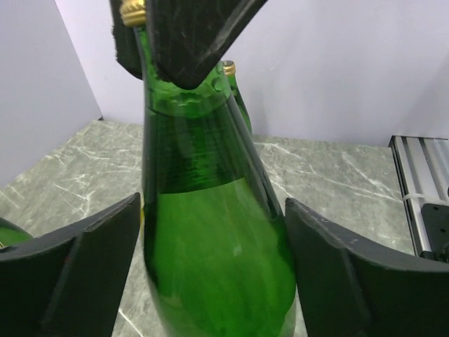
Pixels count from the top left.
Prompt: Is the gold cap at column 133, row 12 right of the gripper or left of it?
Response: left

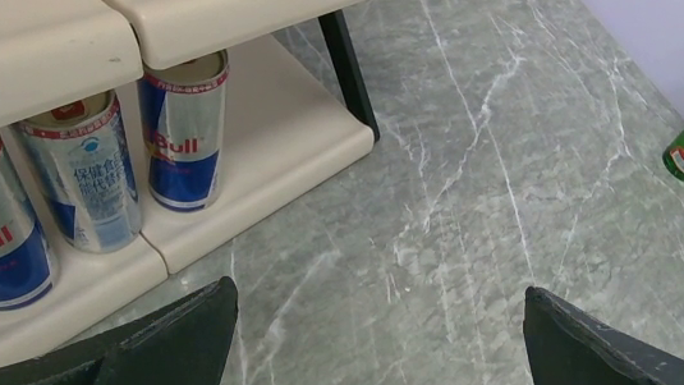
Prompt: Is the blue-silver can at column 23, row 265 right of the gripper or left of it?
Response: left

